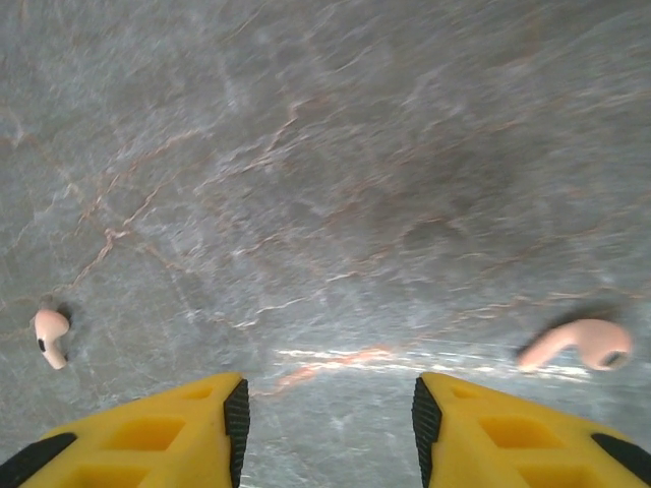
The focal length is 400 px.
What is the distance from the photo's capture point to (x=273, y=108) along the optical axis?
0.15 metres

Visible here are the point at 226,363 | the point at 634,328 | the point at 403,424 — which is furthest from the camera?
the point at 226,363

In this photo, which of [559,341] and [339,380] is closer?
[559,341]

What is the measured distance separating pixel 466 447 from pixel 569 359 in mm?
93

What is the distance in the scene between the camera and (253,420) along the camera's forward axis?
0.18 m

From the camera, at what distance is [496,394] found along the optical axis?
3.03 inches

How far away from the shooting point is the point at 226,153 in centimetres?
15.6

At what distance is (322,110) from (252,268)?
6.8 cm

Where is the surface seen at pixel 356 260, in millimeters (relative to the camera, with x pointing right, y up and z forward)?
(10, -7, 148)

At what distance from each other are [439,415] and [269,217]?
10.2cm

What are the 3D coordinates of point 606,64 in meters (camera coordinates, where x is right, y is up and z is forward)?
(0.080, 0.051, 0.114)

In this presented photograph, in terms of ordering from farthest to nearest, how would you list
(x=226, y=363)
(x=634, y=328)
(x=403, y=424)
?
(x=226, y=363)
(x=403, y=424)
(x=634, y=328)

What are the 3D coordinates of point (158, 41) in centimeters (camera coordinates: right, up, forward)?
(-6.8, 7.9, 15.6)

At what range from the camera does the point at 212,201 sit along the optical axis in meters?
0.16

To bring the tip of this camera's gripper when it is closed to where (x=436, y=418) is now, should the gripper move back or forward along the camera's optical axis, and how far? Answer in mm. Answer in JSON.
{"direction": "back", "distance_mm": 18}

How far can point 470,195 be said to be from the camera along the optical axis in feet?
0.43

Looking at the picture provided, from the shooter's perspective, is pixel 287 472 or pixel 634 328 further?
pixel 287 472

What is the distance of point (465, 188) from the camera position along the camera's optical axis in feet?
0.43

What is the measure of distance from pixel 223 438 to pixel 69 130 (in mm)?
167

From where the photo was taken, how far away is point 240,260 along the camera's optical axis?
0.534 feet

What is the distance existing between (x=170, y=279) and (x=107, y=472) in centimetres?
12.5

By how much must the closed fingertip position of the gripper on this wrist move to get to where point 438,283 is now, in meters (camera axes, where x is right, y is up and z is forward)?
(0.038, 0.020, 0.047)

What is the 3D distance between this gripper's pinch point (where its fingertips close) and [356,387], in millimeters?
69

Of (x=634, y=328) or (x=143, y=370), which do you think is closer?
(x=634, y=328)

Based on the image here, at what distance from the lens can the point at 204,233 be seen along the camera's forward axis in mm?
166

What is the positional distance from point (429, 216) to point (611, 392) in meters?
0.08

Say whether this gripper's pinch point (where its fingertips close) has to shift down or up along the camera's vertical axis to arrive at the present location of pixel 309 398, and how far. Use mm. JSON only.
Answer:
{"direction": "down", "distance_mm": 30}
